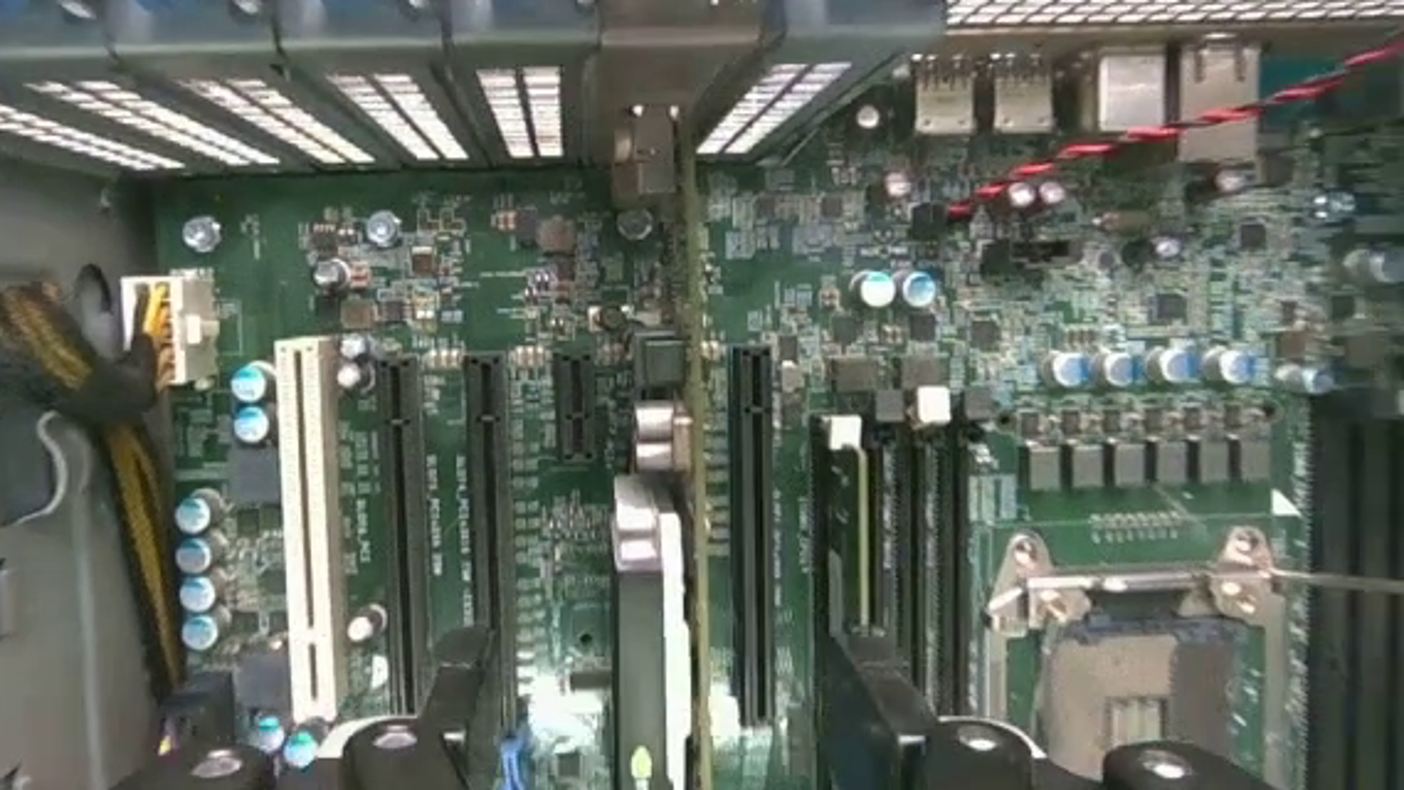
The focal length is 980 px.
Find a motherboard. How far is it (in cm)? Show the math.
Pixel: (529, 408)
Edge pixels: (179, 525), (1307, 457)
Size in pixels = sqrt((1307 - 179)**2 + (525 - 457)**2) = 1130 px
True size ~ 27.1 cm
Depth = focal length * true size / size in pixels = 980 * 27.1 / 1130 = 23.5 cm
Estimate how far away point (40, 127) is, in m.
0.16
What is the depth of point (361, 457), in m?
0.23
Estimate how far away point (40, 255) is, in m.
0.19
